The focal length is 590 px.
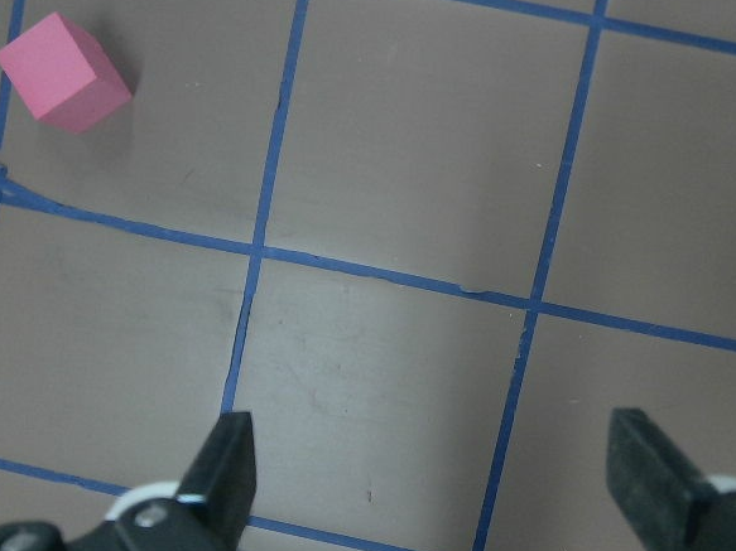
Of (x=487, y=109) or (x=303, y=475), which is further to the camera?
(x=303, y=475)

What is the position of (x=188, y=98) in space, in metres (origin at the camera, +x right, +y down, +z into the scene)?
(-0.150, -0.148, 0.502)

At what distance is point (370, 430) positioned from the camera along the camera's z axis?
51.0 cm

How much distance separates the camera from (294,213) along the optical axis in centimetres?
50.2

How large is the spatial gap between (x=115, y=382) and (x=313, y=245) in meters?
0.213

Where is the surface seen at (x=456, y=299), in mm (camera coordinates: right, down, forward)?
(75, 20, 497)

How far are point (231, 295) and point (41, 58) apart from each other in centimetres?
23.2

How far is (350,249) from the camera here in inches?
19.71

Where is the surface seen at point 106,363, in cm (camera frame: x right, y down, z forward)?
(-22.8, 7.7, 52.3)

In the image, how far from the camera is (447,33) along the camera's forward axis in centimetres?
48.3

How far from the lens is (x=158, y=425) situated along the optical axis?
52.4cm

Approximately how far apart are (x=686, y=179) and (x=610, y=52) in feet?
0.397

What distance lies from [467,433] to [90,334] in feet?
1.112

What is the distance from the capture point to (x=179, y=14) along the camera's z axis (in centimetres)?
49.8

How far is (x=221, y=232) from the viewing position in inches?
20.00

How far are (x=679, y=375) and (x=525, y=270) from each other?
157mm

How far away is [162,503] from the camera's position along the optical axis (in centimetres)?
10.4

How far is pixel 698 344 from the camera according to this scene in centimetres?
48.4

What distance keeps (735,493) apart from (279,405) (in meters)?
0.443
